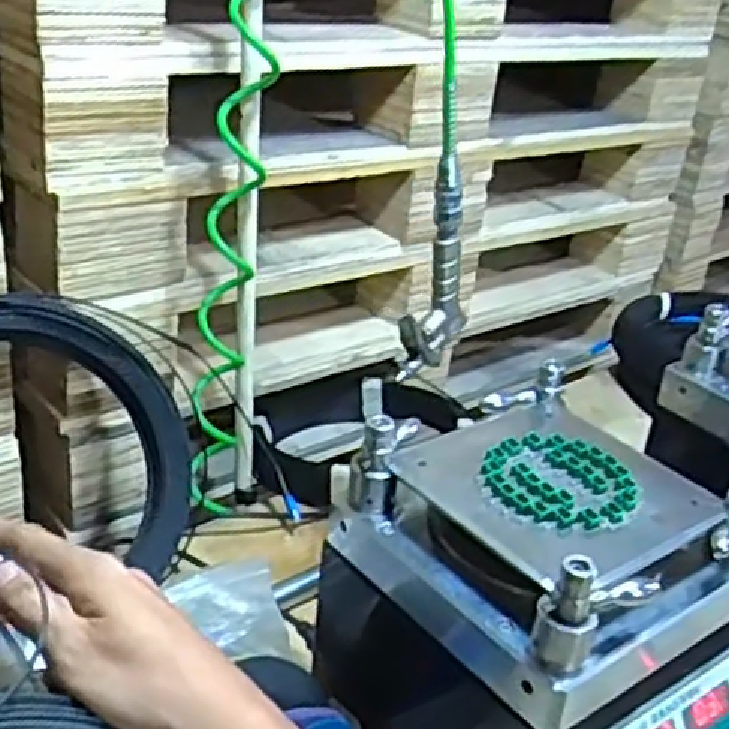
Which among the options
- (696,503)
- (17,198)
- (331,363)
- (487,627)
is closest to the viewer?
(487,627)

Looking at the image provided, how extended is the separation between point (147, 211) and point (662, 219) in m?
0.870

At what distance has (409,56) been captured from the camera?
42.61 inches

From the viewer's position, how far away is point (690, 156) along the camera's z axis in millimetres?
1455

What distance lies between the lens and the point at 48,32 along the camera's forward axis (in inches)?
31.73

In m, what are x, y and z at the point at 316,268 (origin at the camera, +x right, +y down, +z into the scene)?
(-0.054, -0.107, 1.085)

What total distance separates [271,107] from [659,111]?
0.548m

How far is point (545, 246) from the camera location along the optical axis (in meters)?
1.472

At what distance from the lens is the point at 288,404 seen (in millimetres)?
1229

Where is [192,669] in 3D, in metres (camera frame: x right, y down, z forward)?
(-0.071, 0.126, 0.404)

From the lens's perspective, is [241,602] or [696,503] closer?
[696,503]

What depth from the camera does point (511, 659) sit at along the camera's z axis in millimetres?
570

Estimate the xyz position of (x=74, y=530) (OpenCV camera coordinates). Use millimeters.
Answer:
(-302, 173, 1011)

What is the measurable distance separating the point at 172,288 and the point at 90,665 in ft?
2.062

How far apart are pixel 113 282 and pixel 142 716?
60.4cm

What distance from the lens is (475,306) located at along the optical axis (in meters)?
1.297

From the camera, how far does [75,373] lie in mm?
949

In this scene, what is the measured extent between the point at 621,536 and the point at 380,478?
0.525ft

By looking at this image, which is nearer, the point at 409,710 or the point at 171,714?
the point at 171,714

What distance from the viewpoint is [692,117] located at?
141.3 cm

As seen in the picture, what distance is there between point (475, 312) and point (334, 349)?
242 millimetres

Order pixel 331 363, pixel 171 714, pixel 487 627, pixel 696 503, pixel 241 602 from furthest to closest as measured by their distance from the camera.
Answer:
pixel 331 363
pixel 241 602
pixel 696 503
pixel 487 627
pixel 171 714

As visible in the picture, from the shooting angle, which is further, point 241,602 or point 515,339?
point 515,339
